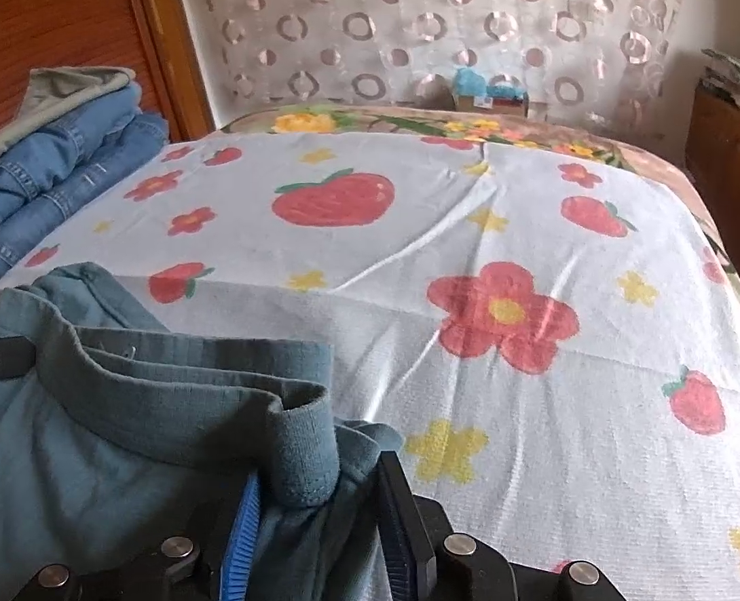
Tell me by how much the surface at [464, 161] is farther from the camera than the surface at [558, 544]. 20.1 cm
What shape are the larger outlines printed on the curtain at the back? They are ring-shaped circles.
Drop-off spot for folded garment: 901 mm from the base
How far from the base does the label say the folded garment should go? 901 mm
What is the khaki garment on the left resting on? It is resting on top of a stack of folded blue denim clothes.
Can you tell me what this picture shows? A black gripper is at a teal garment on a bed covered with a white fruit-and-flower cloth, with folded clothes stacked on the left and a patterned curtain behind.
From the camera, how far is the pants at [69, 455]? 11.1 cm
I need the actual distance from the pants at [69, 455] to the fruit-and-flower sheet at [463, 238], not the on-screen one. 20.9 cm
